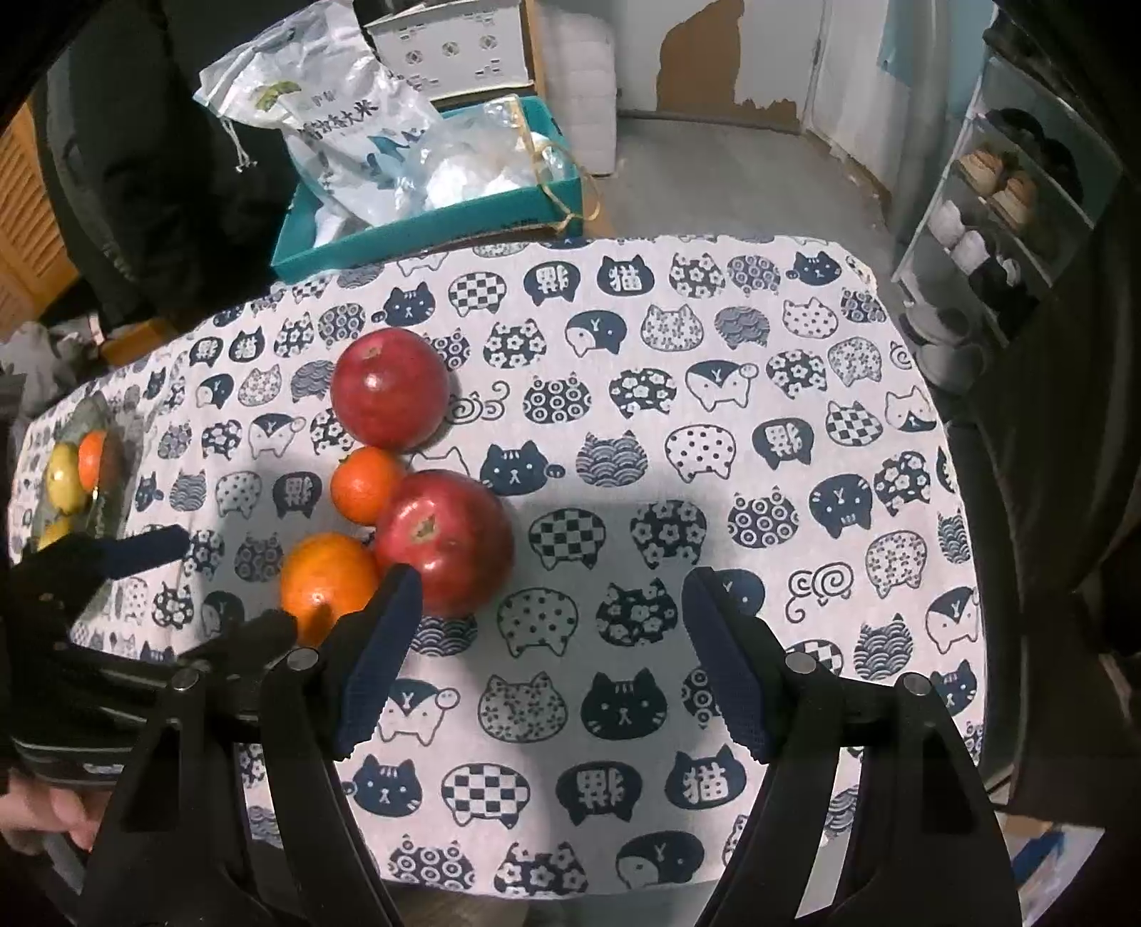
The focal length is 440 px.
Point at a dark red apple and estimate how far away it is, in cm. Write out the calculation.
Location: (446, 526)
Edges: (390, 500), (500, 585)
Apparent size = sqrt((500 - 390)**2 + (585 - 500)**2) = 139 px
True size ~ 6.2 cm
Distance from the camera = focal length * true size / apparent size = 440 * 6.2 / 139 = 19.6 cm
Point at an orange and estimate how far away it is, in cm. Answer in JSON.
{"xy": [366, 480], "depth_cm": 21.4}
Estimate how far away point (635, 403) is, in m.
0.260
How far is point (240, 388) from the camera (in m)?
0.283
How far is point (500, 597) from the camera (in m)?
0.220
